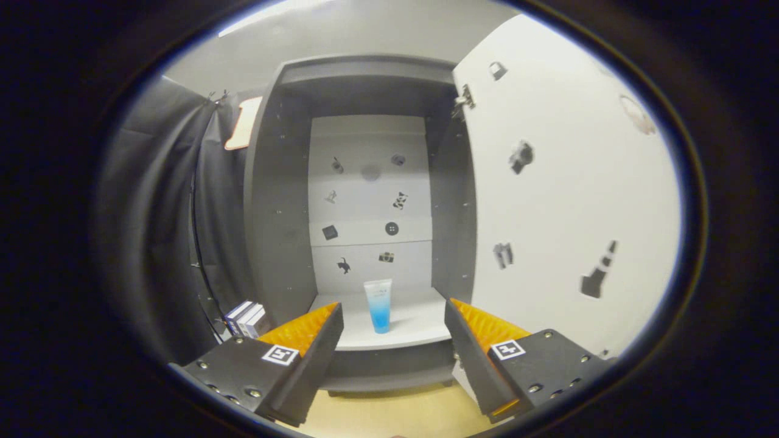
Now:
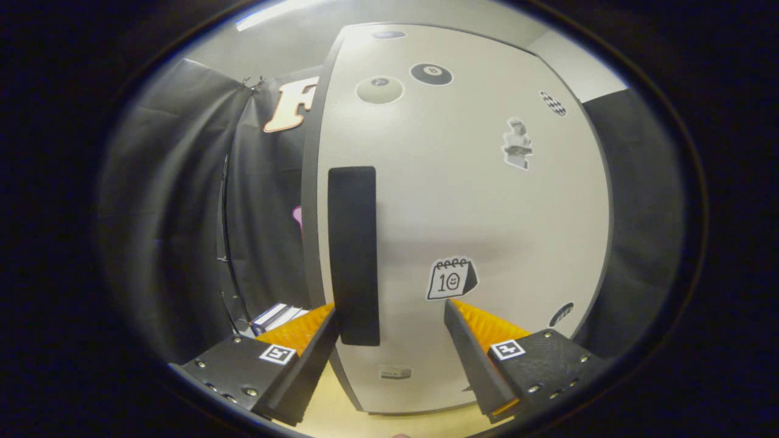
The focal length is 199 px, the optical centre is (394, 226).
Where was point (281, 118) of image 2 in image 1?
[239, 137]
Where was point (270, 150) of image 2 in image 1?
[230, 165]
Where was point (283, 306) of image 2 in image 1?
[249, 304]
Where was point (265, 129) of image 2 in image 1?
[226, 146]
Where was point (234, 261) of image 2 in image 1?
[205, 267]
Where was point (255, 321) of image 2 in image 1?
[229, 319]
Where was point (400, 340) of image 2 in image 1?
hidden
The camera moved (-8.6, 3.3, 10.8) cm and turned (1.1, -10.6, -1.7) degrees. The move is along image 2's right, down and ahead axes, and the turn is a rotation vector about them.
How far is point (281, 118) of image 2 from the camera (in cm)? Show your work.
In image 1: (239, 137)
Lens distortion: too large to triangulate
Estimated depth ≈ 57.0 cm
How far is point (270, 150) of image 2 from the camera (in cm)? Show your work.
In image 1: (230, 165)
Lens distortion: too large to triangulate
Estimated depth ≈ 58.3 cm
